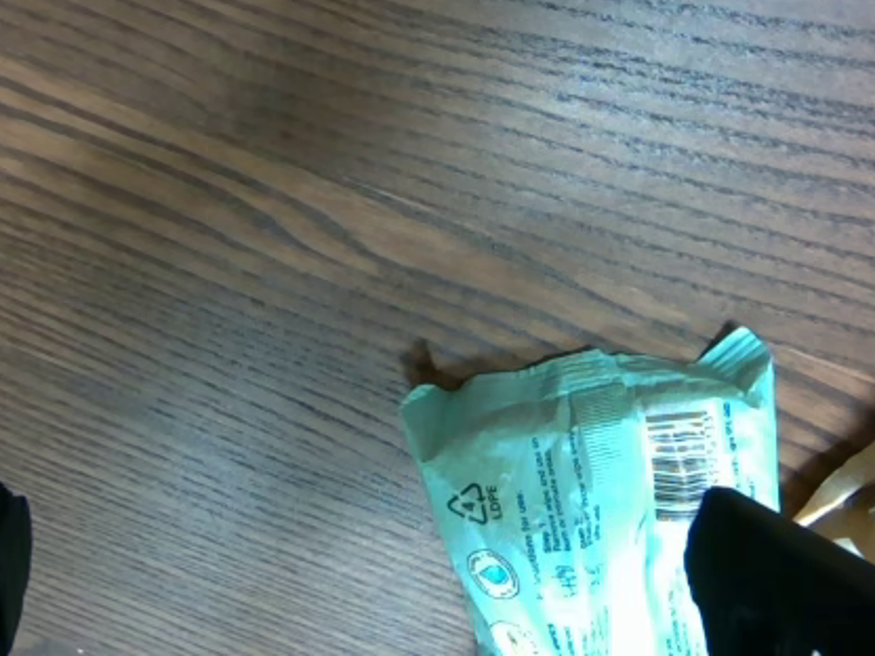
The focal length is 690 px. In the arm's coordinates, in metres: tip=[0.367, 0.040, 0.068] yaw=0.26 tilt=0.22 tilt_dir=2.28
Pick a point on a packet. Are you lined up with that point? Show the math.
Packet: pixel (575, 453)
Where the gripper would land: (372, 337)
Offset right in the picture ≈ 0.047 m
Offset up in the picture ≈ -0.019 m
Picture right, in the arm's axes = (cos(yaw), sin(yaw)) = (cos(0.26), sin(0.26)) = (0.966, 0.257)
Picture up, in the arm's axes = (-sin(yaw), cos(yaw)) = (-0.257, 0.966)
Move = offset right × picture right + offset up × picture up = 0.047 × (0.966, 0.257) + (-0.019) × (-0.257, 0.966) = (0.050, -0.006) m
Goal = tip + move = (0.367, 0.040) + (0.050, -0.006) = (0.417, 0.034) m
Length of the move = √(0.050² + (-0.006)²) = 0.050 m
Lined up (within 0.02 m)? 0.050 ≥ 0.02, so no
